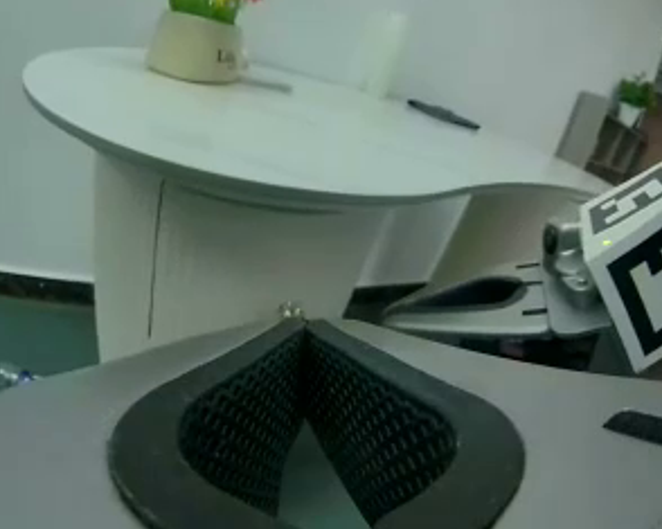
Operator: Report the point-to-point distance between the flower pot at pixel (201, 41) and the pedestal at pixel (158, 257). Answer in a sentence.
Robot: A string stretched from the flower pot at pixel (201, 41) to the pedestal at pixel (158, 257) would measure 24.8 centimeters.
Operator: Tell me which of the flower pot at pixel (201, 41) and the spot at pixel (534, 176) is more distant from the lens. Answer in a sentence.
Robot: Comparing the flower pot at pixel (201, 41) with the spot at pixel (534, 176), the object at greater depth is the spot at pixel (534, 176).
Operator: Please compare the spot at pixel (555, 147) and the pedestal at pixel (158, 257) and say which is nearer to the camera. Answer in a sentence.
Robot: Between the pedestal at pixel (158, 257) and the spot at pixel (555, 147), the nearer to the camera turns out to be the pedestal at pixel (158, 257).
Operator: How far back from the lens is the spot at pixel (201, 269)? Answer in a sentence.
Robot: The spot at pixel (201, 269) sits 31.1 centimeters from the camera.
